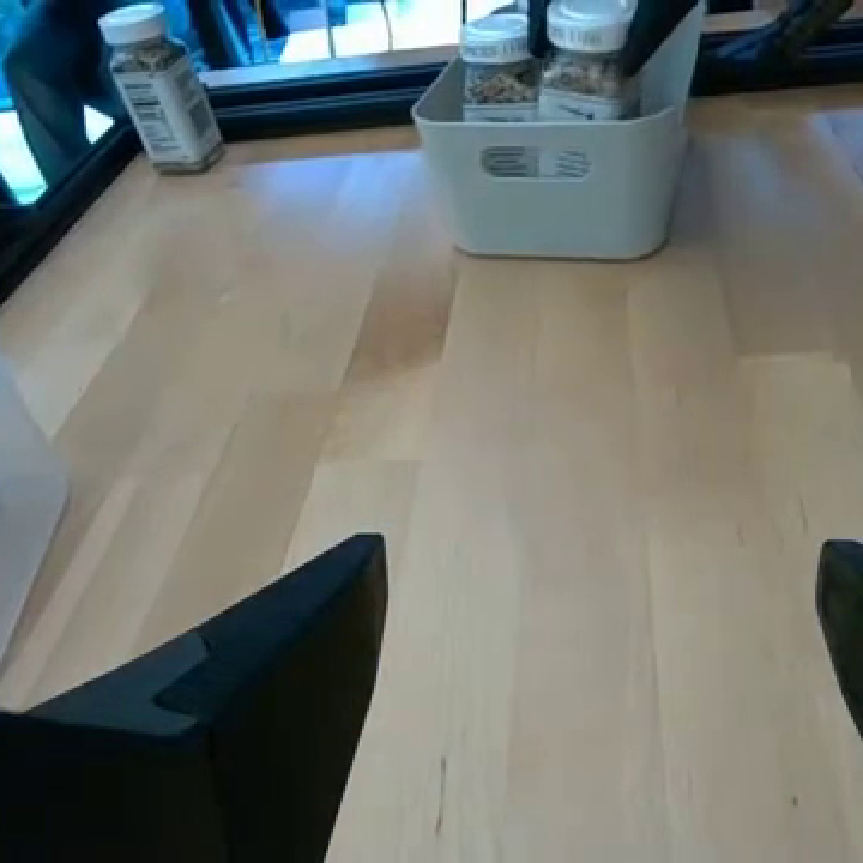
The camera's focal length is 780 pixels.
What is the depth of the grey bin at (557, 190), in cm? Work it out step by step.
Real size ≈ 13.1 cm
Edge pixels: (433, 184), (684, 128)
Size in pixels = √((684 − 433)² + (184 − 128)²) = 257 px
Distance = focal length × real size ÷ size in pixels = 780 × 13.1 ÷ 257 = 39.8 cm
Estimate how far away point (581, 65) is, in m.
0.359
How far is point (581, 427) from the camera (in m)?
0.335
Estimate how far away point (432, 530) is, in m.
0.304
